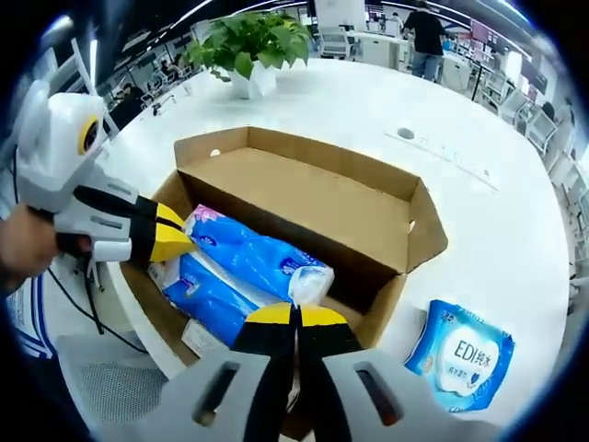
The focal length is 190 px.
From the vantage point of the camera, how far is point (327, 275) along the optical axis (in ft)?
0.442

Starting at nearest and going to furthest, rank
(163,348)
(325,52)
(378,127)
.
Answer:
(163,348), (378,127), (325,52)

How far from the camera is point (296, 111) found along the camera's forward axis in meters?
0.426

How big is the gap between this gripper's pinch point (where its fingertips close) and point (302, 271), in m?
0.020

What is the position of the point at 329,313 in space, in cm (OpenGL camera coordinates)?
(1.8, -4.9, -8.9)

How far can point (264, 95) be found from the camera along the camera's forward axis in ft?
1.710

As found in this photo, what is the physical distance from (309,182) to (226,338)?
0.618ft

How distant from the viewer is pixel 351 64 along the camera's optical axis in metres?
0.651

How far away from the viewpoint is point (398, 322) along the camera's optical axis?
6.75 inches

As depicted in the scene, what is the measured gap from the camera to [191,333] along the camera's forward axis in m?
0.138

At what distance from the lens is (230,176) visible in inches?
8.73

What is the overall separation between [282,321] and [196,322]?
0.386ft

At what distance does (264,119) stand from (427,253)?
1.461 ft

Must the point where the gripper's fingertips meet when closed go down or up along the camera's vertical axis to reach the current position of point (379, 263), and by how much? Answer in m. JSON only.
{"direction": "up", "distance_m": 0.021}

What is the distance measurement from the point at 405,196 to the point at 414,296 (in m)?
0.132

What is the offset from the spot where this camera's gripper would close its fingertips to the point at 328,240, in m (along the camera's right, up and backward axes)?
(0.014, 0.037, -0.021)

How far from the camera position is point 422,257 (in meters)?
0.117

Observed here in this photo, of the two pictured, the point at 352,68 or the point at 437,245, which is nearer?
the point at 437,245

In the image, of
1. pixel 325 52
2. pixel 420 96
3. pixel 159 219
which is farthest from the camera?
pixel 325 52

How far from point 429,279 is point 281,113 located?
1.506 ft

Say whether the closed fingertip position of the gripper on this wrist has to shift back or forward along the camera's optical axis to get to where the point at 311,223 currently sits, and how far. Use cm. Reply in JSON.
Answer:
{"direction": "forward", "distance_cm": 3.2}

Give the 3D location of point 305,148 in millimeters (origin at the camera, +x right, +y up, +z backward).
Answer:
(15, 107, -287)

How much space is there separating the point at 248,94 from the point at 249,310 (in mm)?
609

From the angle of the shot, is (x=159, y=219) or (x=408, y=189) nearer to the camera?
(x=159, y=219)

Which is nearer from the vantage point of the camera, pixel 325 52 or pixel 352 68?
pixel 352 68

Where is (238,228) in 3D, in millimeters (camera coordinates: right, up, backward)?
(-44, -9, -149)

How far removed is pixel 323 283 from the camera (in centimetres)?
13.2
